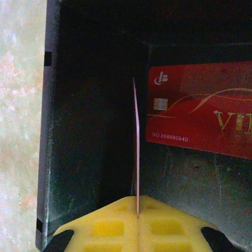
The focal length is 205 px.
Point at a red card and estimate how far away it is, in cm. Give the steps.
Pixel: (222, 110)
Opposite edges: (212, 152), (226, 62)
Size in the image = sqrt((226 - 212)^2 + (152 - 62)^2) = 91 px
Physical size ≈ 5.4 cm
Distance from the camera = focal length * physical size / size in the image = 205 * 5.4 / 91 = 12.2 cm
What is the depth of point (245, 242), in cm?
11.9
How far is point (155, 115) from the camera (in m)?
0.148
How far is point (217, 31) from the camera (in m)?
0.114
